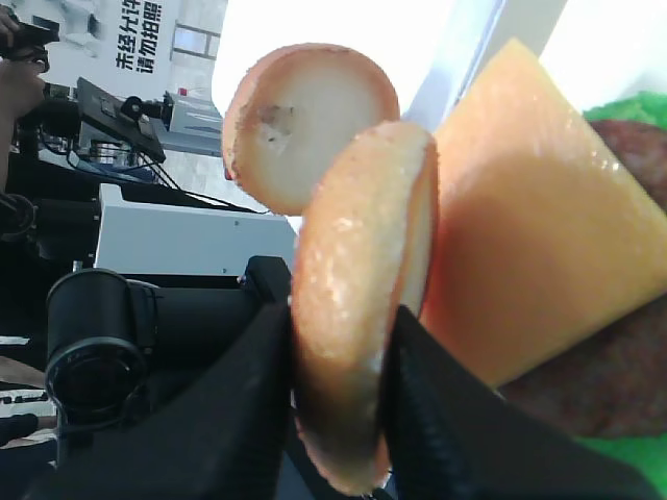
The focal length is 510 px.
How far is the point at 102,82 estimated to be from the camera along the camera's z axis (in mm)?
2558

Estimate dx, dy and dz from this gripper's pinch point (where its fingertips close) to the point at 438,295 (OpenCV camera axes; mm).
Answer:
(35, -4, 52)

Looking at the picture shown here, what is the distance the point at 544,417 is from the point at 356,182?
0.322 feet

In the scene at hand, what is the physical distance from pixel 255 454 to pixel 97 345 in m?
0.308

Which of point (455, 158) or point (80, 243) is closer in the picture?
point (455, 158)

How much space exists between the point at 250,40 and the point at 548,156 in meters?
0.441

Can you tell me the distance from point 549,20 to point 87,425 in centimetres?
38.4

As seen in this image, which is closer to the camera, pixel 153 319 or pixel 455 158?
pixel 455 158

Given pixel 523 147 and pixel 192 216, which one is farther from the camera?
pixel 192 216

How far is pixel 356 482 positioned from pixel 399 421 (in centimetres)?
2.7

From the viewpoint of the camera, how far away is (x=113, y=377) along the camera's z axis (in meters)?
0.354

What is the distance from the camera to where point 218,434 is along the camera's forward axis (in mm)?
67

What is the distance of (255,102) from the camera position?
0.794 ft

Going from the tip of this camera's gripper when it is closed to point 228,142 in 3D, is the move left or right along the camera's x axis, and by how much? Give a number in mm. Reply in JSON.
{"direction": "left", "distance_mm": 53}

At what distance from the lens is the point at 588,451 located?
0.206 ft

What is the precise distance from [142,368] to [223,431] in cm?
32.3

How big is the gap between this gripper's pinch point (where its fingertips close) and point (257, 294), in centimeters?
31.8

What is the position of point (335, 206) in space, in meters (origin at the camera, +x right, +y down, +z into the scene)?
(0.000, -0.005, 0.103)

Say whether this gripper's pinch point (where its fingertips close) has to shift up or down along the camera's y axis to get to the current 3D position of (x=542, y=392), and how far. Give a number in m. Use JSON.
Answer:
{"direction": "down", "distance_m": 0.022}

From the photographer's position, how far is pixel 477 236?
0.531 ft

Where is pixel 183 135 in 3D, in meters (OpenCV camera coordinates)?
(-0.360, -0.230, 1.202)

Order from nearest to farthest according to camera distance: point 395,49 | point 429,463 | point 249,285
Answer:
point 429,463
point 395,49
point 249,285

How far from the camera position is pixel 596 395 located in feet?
0.455

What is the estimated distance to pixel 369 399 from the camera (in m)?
0.098

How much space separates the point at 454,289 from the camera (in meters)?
0.169

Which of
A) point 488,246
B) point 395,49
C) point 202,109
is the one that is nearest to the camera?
point 488,246

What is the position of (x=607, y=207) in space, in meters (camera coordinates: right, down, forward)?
(0.069, -0.007, 0.131)
